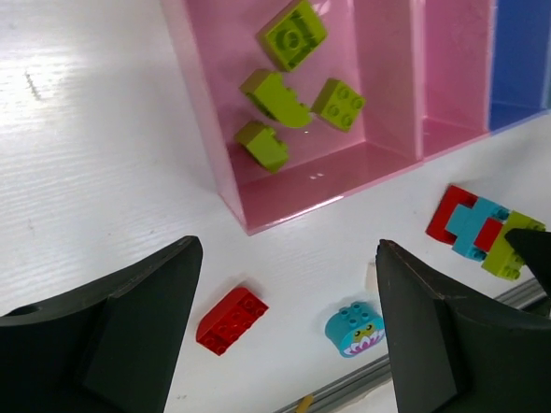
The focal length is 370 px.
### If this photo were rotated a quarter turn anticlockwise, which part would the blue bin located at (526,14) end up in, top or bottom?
top

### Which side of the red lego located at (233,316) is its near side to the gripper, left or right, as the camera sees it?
right

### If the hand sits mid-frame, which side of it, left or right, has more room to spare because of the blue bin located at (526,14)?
left

